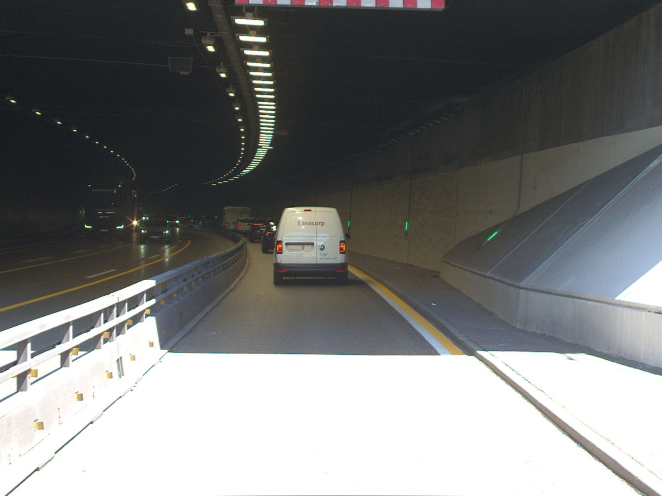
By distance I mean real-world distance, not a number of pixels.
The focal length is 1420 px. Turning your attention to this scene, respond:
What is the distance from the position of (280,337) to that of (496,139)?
730 inches

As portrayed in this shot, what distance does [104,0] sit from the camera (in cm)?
2435

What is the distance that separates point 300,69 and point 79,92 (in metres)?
12.8

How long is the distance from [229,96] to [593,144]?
18.7m

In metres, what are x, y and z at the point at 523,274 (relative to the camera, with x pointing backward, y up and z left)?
(-21.62, -0.40, -2.93)

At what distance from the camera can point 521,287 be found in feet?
68.6

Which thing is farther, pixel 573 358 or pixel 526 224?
pixel 526 224

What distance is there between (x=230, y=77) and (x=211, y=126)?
2189 centimetres

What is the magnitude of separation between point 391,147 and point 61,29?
32.0 meters

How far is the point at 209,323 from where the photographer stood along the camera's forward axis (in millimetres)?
20343

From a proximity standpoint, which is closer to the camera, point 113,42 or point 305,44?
point 305,44

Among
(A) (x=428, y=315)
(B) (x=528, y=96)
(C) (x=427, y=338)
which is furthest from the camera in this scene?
(B) (x=528, y=96)

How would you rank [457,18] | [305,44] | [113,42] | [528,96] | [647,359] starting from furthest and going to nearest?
[528,96], [113,42], [305,44], [457,18], [647,359]

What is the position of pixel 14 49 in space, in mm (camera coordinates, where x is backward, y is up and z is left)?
(-32295, 4498, 7216)

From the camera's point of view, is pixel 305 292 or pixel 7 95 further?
pixel 7 95

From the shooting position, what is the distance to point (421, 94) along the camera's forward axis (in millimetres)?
38022

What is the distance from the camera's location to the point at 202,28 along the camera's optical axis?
26882mm

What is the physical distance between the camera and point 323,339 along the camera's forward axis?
18.0 meters

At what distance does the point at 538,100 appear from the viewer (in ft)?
102

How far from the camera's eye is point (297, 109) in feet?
149

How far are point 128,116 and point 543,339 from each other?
38.7m

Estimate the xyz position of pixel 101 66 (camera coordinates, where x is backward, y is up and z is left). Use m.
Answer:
(-35.49, 4.52, 5.74)

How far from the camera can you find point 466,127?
41021 mm
